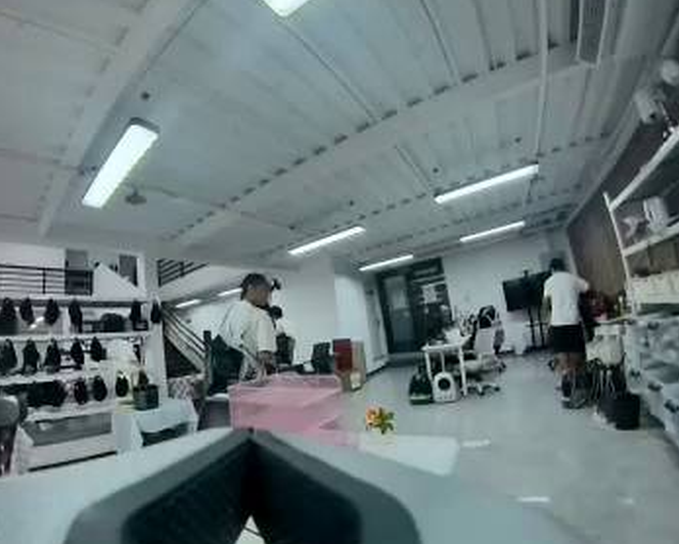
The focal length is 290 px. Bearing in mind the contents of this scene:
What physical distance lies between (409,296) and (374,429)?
550.9cm

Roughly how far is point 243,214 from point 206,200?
0.482 meters

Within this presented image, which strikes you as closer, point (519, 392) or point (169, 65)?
point (169, 65)

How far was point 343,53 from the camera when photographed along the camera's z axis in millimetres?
1735

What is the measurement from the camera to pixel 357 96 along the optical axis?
215.6cm

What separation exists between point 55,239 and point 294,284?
4.393 meters

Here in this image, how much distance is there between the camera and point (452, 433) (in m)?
2.817

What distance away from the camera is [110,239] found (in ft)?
10.441

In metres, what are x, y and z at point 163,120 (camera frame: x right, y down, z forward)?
(-1.246, -1.174, 1.817)

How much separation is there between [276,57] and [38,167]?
7.237 ft

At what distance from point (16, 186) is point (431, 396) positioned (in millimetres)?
5525

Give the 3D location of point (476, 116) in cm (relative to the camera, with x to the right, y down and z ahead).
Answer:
(133.5, -143.8, 265.2)

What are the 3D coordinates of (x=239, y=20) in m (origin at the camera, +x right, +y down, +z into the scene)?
(-0.457, -1.403, 1.300)

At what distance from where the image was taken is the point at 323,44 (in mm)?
1623

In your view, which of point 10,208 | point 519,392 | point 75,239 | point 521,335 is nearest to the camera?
point 10,208

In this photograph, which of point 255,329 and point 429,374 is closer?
point 255,329

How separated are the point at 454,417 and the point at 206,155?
3.822 metres

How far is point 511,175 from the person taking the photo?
10.220 ft

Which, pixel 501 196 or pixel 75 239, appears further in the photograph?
pixel 501 196

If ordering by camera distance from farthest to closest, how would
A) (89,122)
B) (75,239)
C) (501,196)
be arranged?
(501,196) → (75,239) → (89,122)

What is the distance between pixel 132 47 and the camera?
1.079 metres

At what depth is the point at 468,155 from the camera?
3.367 metres

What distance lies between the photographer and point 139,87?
1.457 m
